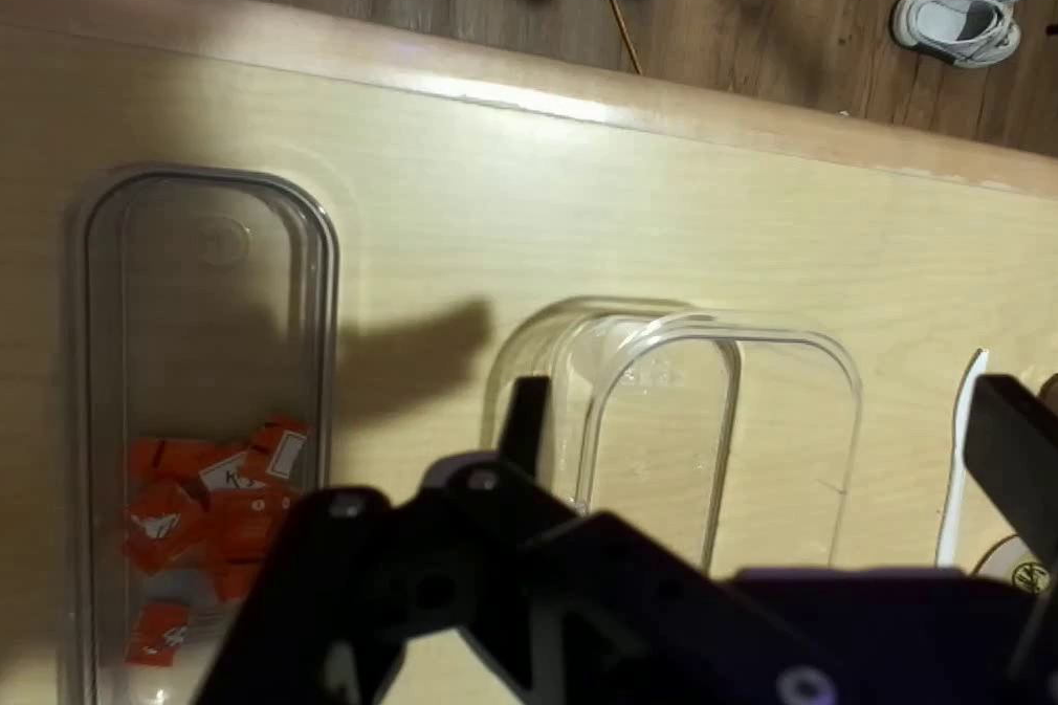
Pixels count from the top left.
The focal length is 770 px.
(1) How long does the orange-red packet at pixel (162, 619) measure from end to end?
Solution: Somewhere around 2.8 centimetres.
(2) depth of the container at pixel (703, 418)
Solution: 40.0 centimetres from the camera.
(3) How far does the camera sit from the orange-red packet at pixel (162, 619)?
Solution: About 31.5 centimetres.
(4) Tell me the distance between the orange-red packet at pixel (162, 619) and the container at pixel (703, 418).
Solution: 25.6 centimetres
